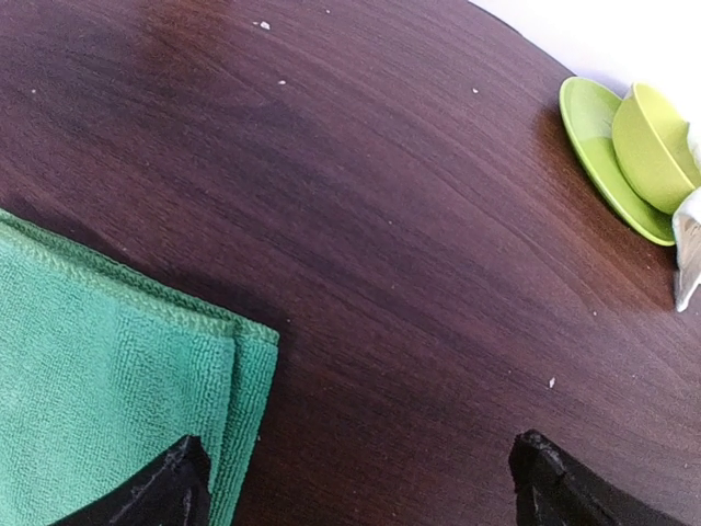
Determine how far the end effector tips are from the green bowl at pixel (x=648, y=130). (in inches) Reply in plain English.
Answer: The green bowl lies roughly 10 inches from the fingertips.
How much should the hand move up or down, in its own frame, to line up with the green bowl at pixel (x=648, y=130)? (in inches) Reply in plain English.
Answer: For the arm to point straight at the green bowl at pixel (x=648, y=130), its up/down shift in the gripper's frame is 4 inches up.
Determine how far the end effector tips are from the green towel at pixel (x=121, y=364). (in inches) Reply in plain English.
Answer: The green towel lies roughly 3 inches from the fingertips.
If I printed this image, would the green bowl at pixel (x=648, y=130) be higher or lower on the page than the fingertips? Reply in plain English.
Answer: In the image, the green bowl at pixel (x=648, y=130) appears higher than the fingertips.
